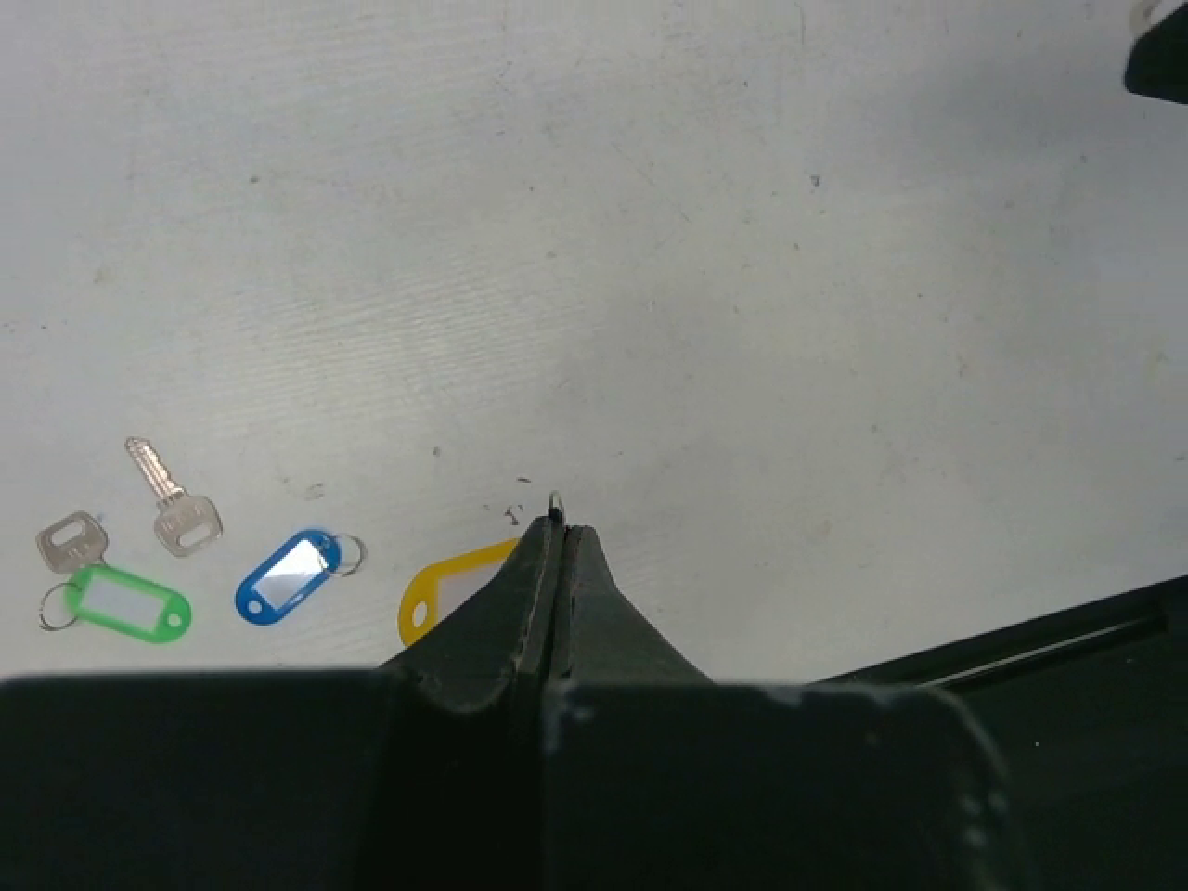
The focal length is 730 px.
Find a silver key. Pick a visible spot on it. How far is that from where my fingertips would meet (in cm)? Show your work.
Where the fingertips would meet: at (565, 538), depth ≈ 14.9 cm
Silver key: at (188, 524), depth ≈ 29.8 cm
Ahead = object depth - fingertip depth = 29.8 - 14.9 = 14.9 cm
Right of the fingertips ≈ -16.0 cm
Down from the fingertips ≈ 1.2 cm
Total distance = √(ahead² + right² + down²) = √(14.9² + (-16.0)² + 1.2²) = 21.9 cm
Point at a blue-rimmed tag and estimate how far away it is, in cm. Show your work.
Position in the image: (307, 557)
Opposite edges: (241, 616), (333, 538)
Span in the image = √((333 - 241)² + (616 - 538)²) = 121 px
Actual span ≈ 5.0 cm
Depth = focal length · actual span / span in the image = 730 · 5.0 / 121 = 30.2 cm
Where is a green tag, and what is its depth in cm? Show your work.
Position in the image: (121, 602)
Opposite edges: (68, 584), (188, 624)
Span in the image = √((188 - 68)² + (624 - 584)²) = 126 px
Actual span ≈ 4.9 cm
Depth = focal length · actual span / span in the image = 730 · 4.9 / 126 = 28.4 cm
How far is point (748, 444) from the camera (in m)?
0.324
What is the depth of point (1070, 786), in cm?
34.5
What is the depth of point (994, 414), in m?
0.336
